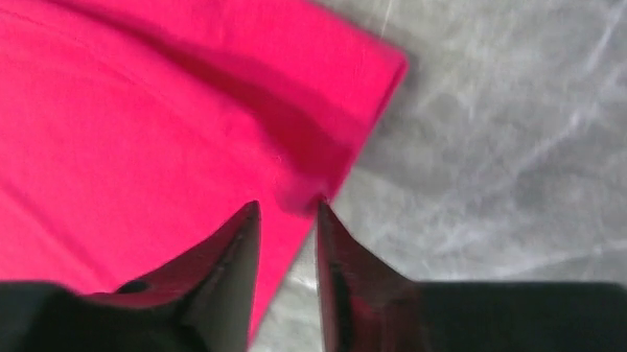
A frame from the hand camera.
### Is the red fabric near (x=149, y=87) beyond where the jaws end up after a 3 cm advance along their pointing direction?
Yep

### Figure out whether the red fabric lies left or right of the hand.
left

